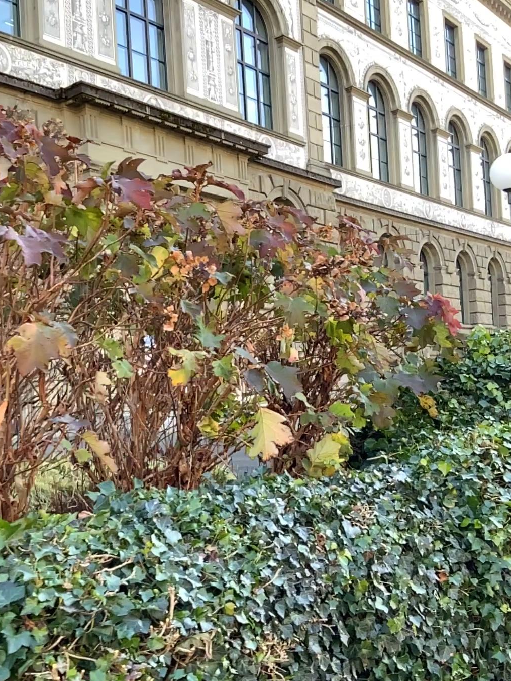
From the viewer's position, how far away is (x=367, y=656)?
8.26ft

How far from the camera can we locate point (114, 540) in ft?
6.92

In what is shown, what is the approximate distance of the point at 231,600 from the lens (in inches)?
83.3

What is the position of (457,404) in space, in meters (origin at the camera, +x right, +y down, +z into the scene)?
(1.10, 0.34, 4.30)

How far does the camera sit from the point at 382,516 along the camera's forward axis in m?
2.94

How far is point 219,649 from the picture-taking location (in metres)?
1.98

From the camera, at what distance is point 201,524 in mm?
2378

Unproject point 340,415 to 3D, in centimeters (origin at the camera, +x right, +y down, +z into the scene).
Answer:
(37, 32, 344)

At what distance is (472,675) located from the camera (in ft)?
9.76

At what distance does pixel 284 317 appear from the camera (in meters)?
3.24

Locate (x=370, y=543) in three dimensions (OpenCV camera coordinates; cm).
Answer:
(40, 71, 275)

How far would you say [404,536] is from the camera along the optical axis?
290cm

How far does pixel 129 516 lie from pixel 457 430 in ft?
6.70
